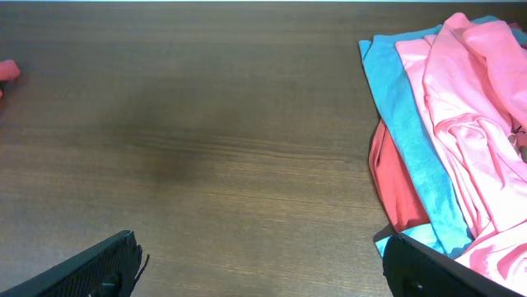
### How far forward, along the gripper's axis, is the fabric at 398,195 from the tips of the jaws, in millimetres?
252 millimeters

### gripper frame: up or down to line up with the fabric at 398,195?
down

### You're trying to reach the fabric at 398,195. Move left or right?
right

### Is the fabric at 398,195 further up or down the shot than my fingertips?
up

